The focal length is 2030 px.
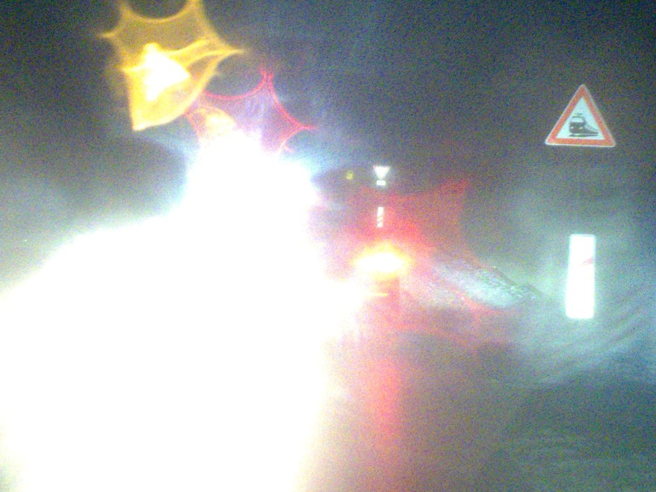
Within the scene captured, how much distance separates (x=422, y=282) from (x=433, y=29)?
3.02 metres

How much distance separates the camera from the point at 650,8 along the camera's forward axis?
2431 centimetres

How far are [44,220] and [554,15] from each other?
37.7m

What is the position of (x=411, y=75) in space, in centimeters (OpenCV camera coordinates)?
(101, -204, 2446)

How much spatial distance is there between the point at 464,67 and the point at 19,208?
123 feet

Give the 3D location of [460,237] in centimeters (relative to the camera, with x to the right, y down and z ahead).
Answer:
(159, -10, 2440)

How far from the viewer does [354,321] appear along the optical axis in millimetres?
24654

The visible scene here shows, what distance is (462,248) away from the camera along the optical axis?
24.7m

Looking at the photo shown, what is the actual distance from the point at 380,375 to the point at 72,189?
3689cm

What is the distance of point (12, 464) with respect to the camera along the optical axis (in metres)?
12.9

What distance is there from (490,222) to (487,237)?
7.6 inches

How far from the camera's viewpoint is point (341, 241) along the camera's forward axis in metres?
24.7

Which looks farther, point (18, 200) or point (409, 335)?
point (18, 200)

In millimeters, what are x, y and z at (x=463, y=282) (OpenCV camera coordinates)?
(1645, 446, 24682)

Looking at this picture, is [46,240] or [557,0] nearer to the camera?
[557,0]

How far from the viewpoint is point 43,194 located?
60379mm

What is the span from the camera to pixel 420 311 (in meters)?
24.7

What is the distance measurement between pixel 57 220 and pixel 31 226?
80cm

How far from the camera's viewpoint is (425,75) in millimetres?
24581

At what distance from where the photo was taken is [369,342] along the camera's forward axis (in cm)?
2464

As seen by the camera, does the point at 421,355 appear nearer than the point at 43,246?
Yes
